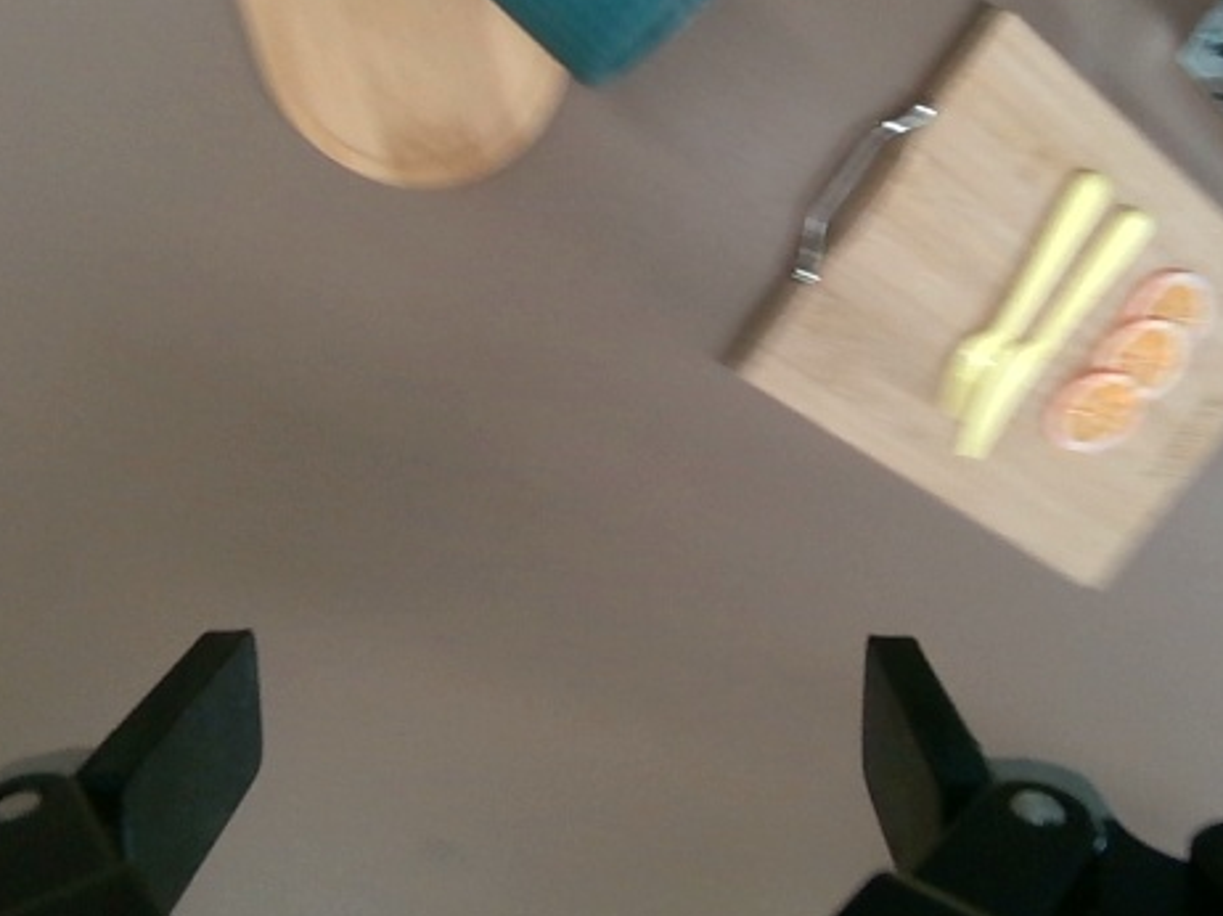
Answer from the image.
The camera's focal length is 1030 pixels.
<question>What is the depth value of the bamboo cutting board seen at [848, 348] in centimetres? A rough figure will do.</question>
<answer>From where the picture was taken, the bamboo cutting board seen at [848, 348] is about 58 centimeters away.</answer>
<question>I'm about to grab the bamboo cutting board seen at [848, 348]. How wide is it in centimetres? A rough figure will do.</question>
<answer>For the bamboo cutting board seen at [848, 348], the width is 24 centimeters.</answer>
